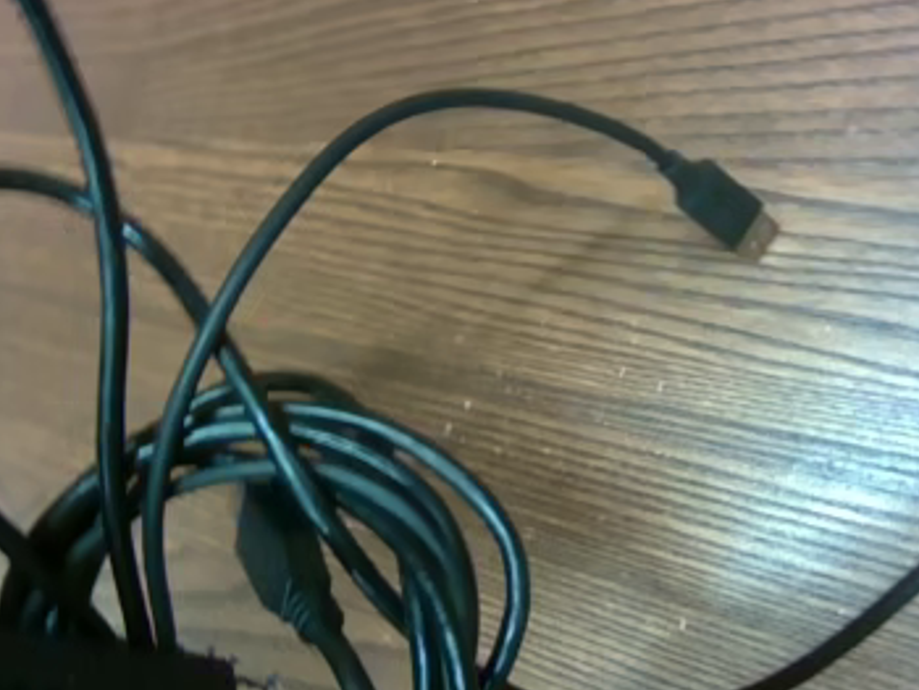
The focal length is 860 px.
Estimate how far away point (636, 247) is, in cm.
26.2
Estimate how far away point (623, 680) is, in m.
0.251
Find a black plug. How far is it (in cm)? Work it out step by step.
Location: (720, 203)
Edge pixels: (670, 163), (768, 243)
Apparent size = √((768 − 670)² + (243 − 163)²) = 127 px
Physical size ≈ 3.8 cm
Depth = focal length × physical size / apparent size = 860 × 3.8 / 127 = 25.7 cm
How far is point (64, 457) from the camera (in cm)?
37.7
